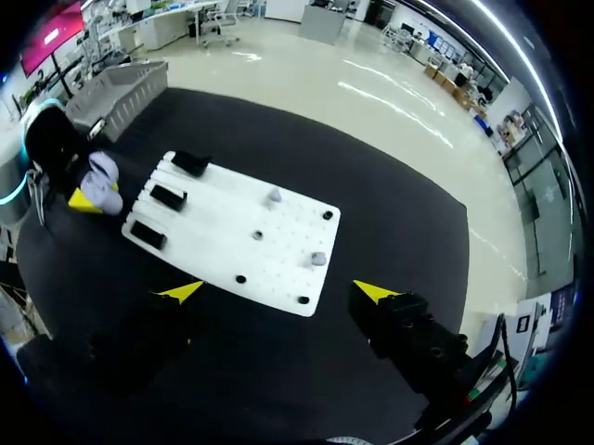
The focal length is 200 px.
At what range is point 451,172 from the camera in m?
0.425

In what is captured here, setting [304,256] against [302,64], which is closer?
[304,256]

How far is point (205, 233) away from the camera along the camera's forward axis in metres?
0.239

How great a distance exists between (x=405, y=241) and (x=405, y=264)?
40mm

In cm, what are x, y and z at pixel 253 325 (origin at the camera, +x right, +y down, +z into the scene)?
(-3.9, 13.3, 21.0)

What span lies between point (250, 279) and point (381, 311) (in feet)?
0.596

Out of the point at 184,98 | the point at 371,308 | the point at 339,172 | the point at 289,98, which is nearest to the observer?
the point at 371,308

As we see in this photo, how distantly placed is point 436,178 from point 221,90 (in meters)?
0.587

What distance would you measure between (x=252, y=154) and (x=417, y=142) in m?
0.457

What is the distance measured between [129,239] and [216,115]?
26.9 cm

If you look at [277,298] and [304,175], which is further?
[304,175]

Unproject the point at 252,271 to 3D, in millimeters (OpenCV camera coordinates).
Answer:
(-40, 67, 232)

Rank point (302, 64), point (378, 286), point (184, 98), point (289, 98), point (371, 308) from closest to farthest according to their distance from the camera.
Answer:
point (371, 308)
point (378, 286)
point (184, 98)
point (289, 98)
point (302, 64)

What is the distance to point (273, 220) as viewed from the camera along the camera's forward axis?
26.0cm

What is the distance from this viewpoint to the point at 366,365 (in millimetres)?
203

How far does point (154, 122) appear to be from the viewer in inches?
11.86

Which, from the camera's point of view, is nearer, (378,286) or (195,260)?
(195,260)

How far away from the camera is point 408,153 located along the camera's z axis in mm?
409

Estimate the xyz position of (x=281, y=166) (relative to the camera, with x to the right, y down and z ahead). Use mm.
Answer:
(-7, -78, 299)

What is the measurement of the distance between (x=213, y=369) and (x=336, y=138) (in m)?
0.423

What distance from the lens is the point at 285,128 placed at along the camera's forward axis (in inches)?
13.13

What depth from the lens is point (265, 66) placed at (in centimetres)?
45.9

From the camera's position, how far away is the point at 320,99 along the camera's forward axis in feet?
1.370
